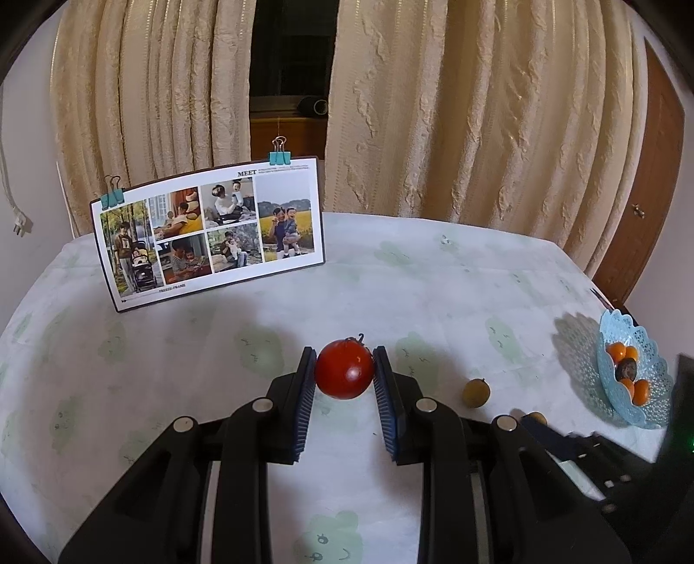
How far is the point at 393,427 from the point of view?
2.77 inches

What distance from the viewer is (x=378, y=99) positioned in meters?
0.494

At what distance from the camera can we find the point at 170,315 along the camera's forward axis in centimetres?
26.1

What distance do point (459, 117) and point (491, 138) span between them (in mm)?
144

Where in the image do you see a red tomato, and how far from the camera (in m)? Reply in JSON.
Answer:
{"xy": [344, 369], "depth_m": 0.106}

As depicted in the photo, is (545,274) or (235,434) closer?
(235,434)

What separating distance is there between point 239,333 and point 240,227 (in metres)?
0.125

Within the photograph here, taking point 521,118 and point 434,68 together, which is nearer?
point 434,68

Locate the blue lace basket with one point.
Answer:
(651, 347)

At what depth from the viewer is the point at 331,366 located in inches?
4.19

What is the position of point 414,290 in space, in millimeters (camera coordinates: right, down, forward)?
(91, 5, 333)

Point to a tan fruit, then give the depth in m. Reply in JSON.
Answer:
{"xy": [476, 393], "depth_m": 0.201}

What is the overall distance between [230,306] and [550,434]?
33.4cm

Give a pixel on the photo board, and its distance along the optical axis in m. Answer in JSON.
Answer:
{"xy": [208, 230], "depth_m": 0.278}

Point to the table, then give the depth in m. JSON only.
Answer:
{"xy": [434, 269], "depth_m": 0.373}

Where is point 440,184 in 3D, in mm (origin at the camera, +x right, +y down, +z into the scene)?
(256, -269, 634)

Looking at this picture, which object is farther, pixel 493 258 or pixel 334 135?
pixel 334 135

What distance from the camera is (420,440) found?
0.065 metres

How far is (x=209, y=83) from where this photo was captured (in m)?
0.383

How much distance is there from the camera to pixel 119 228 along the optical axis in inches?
8.71

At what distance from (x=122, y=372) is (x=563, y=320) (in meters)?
0.576

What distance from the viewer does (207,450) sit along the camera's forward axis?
0.198 feet
